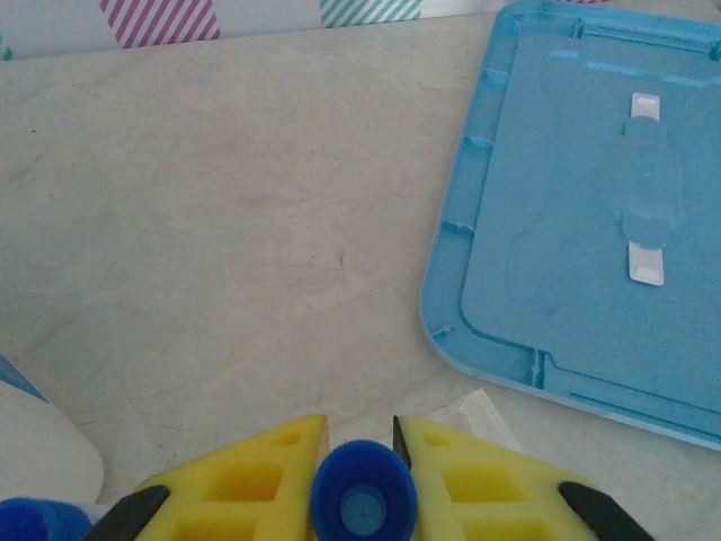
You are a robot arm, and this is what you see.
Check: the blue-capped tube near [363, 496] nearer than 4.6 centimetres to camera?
no
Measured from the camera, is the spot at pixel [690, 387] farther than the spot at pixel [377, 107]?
no
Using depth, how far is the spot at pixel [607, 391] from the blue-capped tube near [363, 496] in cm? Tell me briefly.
Somewhere around 19.9 centimetres.
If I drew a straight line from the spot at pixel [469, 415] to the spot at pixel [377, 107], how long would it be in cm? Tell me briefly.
It's about 23.5 centimetres.
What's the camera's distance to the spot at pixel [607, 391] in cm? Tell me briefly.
Its depth is about 22.3 centimetres.
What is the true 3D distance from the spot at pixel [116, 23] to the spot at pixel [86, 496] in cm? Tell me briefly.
roughly 35.6 centimetres
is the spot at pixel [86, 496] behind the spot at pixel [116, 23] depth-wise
no
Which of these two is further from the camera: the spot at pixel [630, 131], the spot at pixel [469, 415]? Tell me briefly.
The farther one is the spot at pixel [630, 131].
